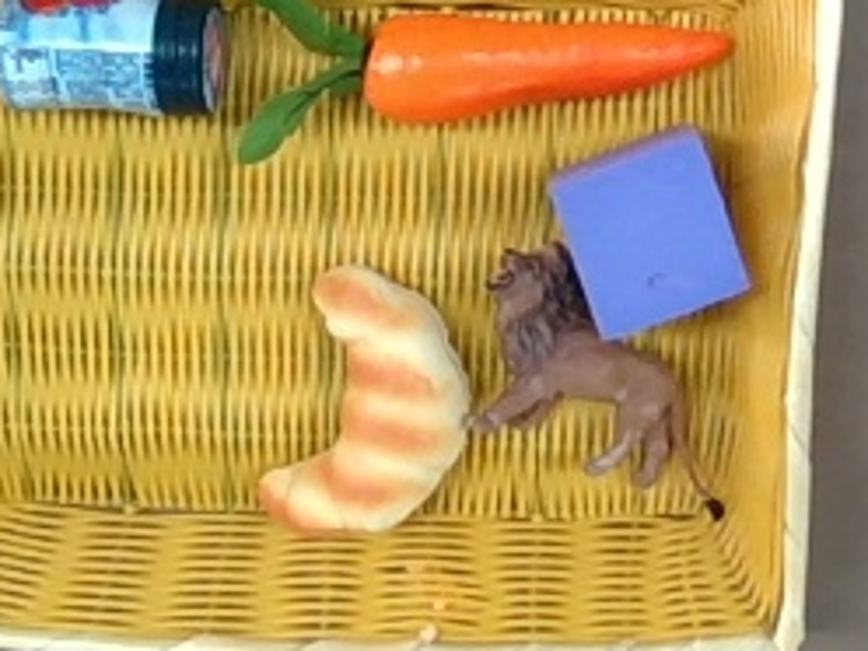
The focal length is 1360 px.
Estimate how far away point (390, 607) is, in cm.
55.0
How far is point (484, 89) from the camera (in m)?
0.524
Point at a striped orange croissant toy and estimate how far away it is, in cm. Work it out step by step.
Pixel: (404, 425)
Edge pixels: (343, 530), (410, 291)
Size in the image = sqrt((410 - 343)**2 + (530 - 291)**2) = 248 px
True size ~ 10.2 cm
Depth = focal length * true size / size in the image = 1360 * 10.2 / 248 = 55.9 cm
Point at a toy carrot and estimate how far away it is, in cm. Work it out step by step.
Pixel: (425, 71)
Edge pixels: (333, 59), (729, 44)
Size in the image = sqrt((729 - 333)**2 + (59 - 44)**2) = 396 px
True size ~ 15.5 cm
Depth = focal length * true size / size in the image = 1360 * 15.5 / 396 = 53.2 cm
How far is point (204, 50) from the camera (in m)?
0.509
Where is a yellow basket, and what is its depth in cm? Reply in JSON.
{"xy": [68, 344], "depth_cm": 57.5}
